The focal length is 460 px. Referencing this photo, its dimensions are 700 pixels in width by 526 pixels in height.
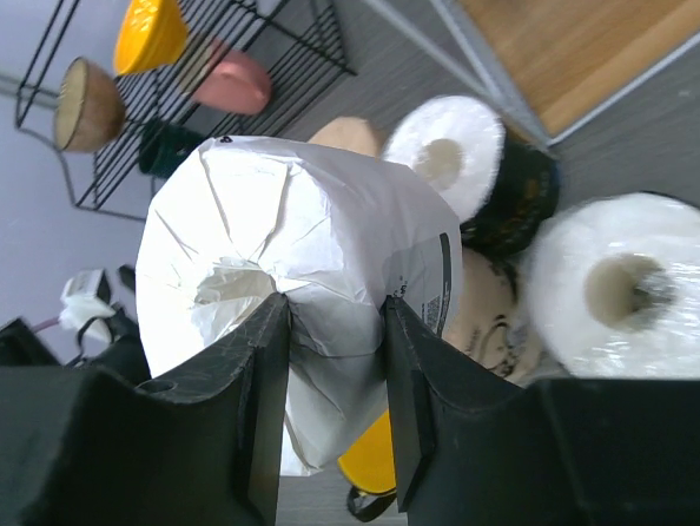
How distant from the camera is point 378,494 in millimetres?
335

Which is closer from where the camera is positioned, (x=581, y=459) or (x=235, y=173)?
(x=581, y=459)

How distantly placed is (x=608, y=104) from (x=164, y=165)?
56.1 cm

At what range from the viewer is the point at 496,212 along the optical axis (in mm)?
294

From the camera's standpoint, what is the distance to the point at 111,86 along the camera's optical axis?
603 millimetres

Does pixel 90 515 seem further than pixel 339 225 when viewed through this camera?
No

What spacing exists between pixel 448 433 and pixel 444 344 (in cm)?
4.2

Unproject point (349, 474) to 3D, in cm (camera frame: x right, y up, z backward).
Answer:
(-0.1, -16.4, -35.8)

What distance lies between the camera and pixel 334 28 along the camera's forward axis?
0.557 m

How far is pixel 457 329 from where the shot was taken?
0.872ft

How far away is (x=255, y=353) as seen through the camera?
0.097m

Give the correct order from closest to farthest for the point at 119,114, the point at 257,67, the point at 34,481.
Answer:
the point at 34,481, the point at 257,67, the point at 119,114

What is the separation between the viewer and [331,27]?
0.559 meters

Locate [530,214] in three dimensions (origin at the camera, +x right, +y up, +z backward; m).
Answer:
(0.125, 0.034, -0.319)

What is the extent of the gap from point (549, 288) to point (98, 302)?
39.2 cm

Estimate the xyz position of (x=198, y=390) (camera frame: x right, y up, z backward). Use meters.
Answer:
(-0.025, -0.021, -0.075)

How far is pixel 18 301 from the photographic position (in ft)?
2.137

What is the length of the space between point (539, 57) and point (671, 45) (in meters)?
0.090

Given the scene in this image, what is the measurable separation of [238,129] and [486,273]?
0.504 metres

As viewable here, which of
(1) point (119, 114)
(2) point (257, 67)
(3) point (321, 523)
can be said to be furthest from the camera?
(1) point (119, 114)

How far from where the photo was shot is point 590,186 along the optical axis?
0.337 metres

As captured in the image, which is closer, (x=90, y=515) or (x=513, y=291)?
(x=90, y=515)

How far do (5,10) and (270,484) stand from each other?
2.675 ft
